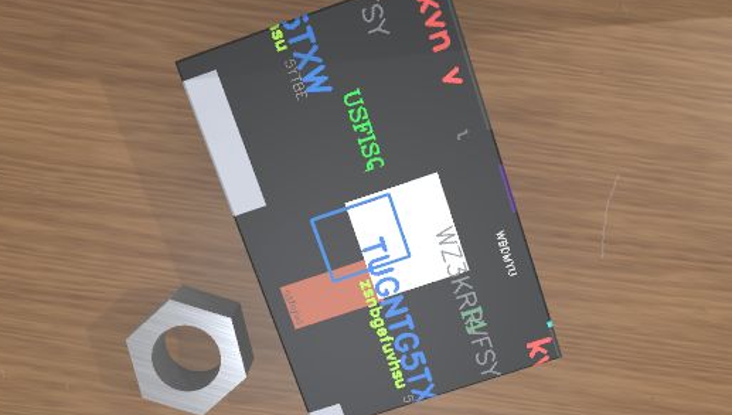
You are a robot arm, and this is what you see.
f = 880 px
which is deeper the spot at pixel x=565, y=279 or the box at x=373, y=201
The spot at pixel x=565, y=279 is more distant.
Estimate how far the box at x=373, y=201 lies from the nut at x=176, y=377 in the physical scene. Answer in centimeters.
About 10cm apart.
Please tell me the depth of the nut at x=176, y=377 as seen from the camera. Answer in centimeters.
Its depth is about 32cm.
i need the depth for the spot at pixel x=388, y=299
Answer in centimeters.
Approximately 29cm.
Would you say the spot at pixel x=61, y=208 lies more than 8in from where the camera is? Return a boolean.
True
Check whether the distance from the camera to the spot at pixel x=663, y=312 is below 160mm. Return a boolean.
False
